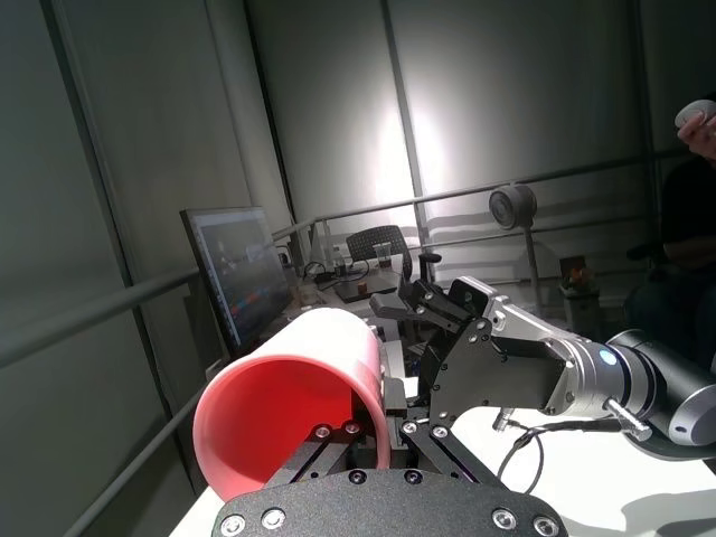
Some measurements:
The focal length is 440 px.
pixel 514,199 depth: 8.5 ft.
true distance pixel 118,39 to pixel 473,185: 7.5 ft.
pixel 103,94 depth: 4.4 ft.
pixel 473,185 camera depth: 10.1 ft.
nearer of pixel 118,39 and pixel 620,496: Pixel 620,496.
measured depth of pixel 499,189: 8.8 ft.
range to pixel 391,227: 10.1 ft.
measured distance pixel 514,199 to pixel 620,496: 7.7 ft.
